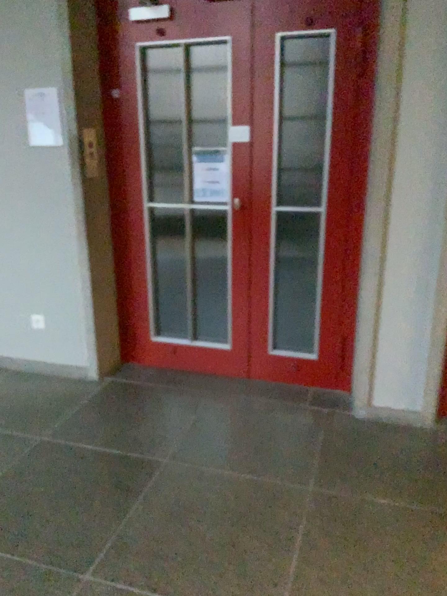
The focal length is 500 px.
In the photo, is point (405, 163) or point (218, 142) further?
point (218, 142)

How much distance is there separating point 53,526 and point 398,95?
2316 mm

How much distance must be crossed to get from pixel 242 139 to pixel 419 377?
5.15 ft

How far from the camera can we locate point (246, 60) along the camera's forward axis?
263cm

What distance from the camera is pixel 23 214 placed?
3035mm

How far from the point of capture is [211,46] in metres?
2.66

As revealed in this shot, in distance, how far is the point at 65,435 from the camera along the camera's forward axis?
2.54 meters

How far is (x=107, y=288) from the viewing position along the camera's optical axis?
10.4 ft

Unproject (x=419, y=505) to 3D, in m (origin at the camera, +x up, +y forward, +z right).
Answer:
(-0.87, 2.05, 0.80)

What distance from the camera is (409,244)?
2426 millimetres

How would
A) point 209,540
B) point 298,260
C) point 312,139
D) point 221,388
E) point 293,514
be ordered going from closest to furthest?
point 209,540, point 293,514, point 312,139, point 298,260, point 221,388

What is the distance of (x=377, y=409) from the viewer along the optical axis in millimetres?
2689

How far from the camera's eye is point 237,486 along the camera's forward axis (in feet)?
7.09

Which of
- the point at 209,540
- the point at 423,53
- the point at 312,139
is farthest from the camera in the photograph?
the point at 312,139

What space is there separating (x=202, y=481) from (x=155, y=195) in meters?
1.68

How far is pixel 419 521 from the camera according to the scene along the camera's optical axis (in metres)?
1.96

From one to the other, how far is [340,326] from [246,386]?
0.67 meters

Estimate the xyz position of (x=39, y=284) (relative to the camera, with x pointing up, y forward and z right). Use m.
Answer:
(0.05, 3.13, -1.14)

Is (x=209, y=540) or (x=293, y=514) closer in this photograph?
(x=209, y=540)

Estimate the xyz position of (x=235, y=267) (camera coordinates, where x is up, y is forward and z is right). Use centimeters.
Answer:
(14, 296, 7)

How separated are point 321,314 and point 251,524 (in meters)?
1.29

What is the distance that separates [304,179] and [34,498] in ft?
6.62

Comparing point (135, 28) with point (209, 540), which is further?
point (135, 28)
